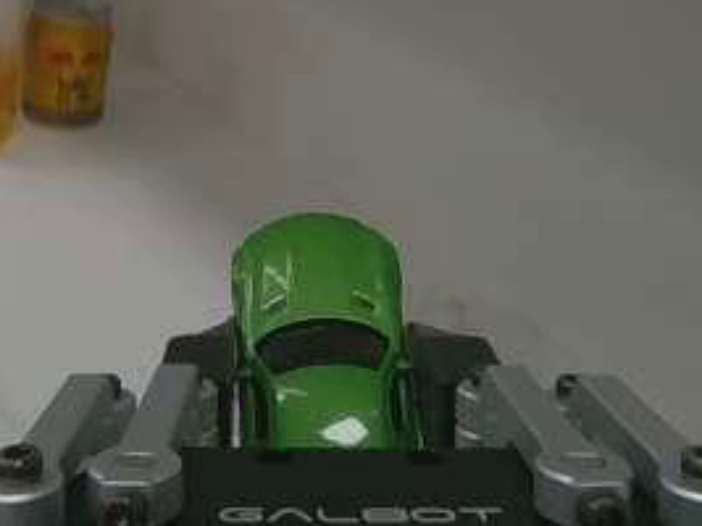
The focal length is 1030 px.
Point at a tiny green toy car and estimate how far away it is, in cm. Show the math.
Location: (319, 280)
Endpoints: (238, 339), (403, 327)
Apparent span = √((403 − 238)² + (339 − 327)²) = 165 px
Real span ≈ 3.3 cm
Distance = focal length × real span ÷ apparent span = 1030 × 3.3 ÷ 165 = 20.6 cm
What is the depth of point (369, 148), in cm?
69.8
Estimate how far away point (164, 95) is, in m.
0.825
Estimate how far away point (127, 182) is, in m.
0.696
